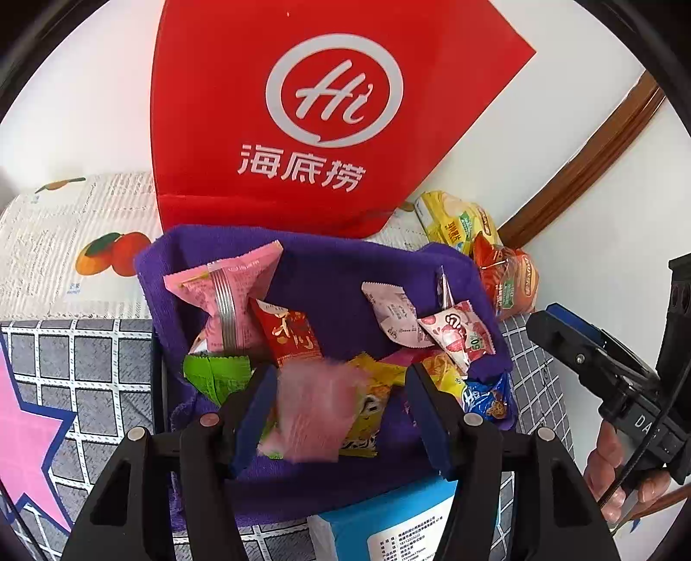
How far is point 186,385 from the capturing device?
0.481ft

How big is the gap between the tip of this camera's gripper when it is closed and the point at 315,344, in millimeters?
54

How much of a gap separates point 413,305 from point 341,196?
0.413ft

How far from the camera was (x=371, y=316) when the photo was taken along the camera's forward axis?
0.25 m

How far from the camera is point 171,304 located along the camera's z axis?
14.9 cm

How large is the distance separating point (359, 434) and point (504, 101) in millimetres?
433

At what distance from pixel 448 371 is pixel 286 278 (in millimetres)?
152

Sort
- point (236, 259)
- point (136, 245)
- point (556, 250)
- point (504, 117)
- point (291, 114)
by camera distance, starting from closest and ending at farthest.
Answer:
point (291, 114) < point (236, 259) < point (136, 245) < point (504, 117) < point (556, 250)

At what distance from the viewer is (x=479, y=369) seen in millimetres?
269

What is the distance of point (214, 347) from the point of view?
143mm

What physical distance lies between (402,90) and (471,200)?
0.40 m

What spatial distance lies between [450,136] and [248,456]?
0.770ft

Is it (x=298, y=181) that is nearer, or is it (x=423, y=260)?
(x=298, y=181)

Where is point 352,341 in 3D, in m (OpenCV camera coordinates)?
(0.010, 0.036, 0.231)

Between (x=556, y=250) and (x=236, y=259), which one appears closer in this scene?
(x=236, y=259)

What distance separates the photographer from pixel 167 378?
141mm

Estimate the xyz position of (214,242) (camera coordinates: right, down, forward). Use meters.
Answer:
(-0.097, -0.044, 0.185)

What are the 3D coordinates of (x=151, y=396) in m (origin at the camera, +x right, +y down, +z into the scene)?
(-0.111, 0.057, 0.120)

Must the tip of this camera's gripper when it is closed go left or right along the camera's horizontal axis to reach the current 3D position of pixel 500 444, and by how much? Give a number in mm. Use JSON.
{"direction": "right", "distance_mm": 48}

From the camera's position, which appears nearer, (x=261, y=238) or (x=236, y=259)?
(x=236, y=259)

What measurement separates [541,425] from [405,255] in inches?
13.82

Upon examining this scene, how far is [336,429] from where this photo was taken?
13.9cm

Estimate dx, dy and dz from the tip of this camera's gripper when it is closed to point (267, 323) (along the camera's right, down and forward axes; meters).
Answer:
(-0.044, -0.020, 0.025)

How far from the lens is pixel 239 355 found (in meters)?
0.15

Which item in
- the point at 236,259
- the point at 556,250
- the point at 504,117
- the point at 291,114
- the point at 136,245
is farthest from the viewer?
the point at 556,250

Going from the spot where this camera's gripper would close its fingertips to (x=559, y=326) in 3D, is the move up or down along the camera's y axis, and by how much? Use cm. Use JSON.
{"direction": "up", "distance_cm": 2.0}

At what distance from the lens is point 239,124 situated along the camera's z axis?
0.432ft
